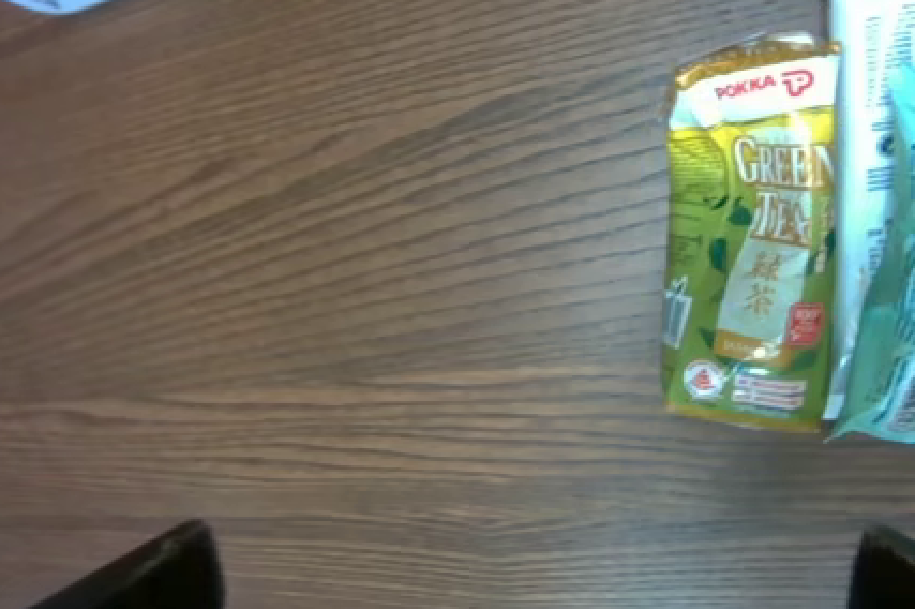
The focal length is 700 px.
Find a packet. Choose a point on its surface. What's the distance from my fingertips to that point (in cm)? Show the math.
Where the fingertips would meet: pixel (529, 563), depth ≈ 9.5 cm
Packet: pixel (748, 119), depth ≈ 22.3 cm
Forward = object depth - fingertip depth = 22.3 - 9.5 = 12.8 cm
Right of the fingertips ≈ 7.0 cm
Down from the fingertips ≈ -9.5 cm
Straight-line distance = √(forward² + right² + down²) = √(12.8² + 7.0² + (-9.5)²) = 17.4 cm
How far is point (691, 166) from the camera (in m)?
0.26
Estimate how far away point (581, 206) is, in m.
0.30
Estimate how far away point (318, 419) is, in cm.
35.7
